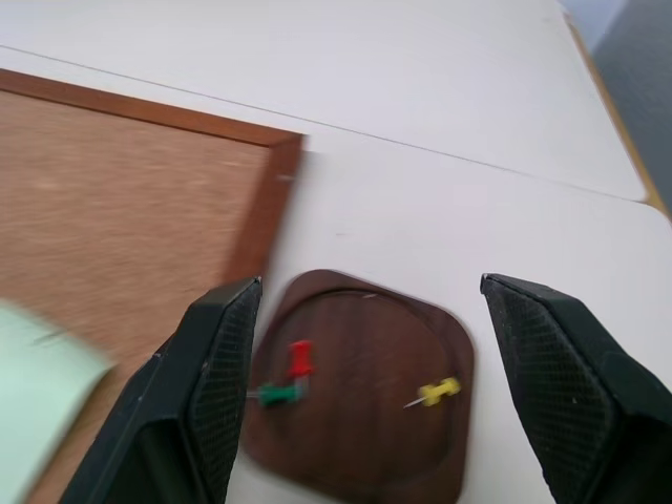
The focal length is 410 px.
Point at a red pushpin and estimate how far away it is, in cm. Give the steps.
Location: (301, 368)
Endpoints: (299, 383), (303, 340)
Apparent size = √((303 - 299)² + (383 - 340)²) = 43 px
Real size ≈ 1.7 cm
Distance from the camera = focal length · real size / apparent size = 410 · 1.7 / 43 = 16.2 cm
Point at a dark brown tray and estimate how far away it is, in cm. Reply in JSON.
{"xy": [349, 441], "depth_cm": 14.9}
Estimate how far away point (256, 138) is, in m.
0.239
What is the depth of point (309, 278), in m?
0.187
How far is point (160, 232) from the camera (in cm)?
18.9
